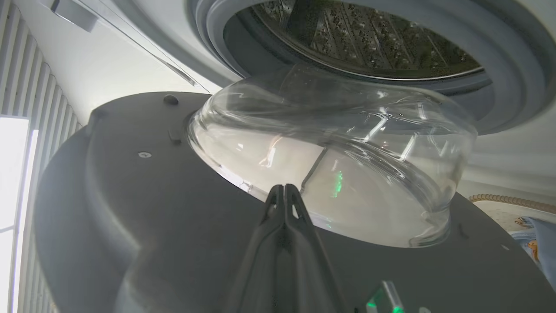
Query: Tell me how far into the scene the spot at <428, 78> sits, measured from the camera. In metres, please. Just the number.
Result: 0.309
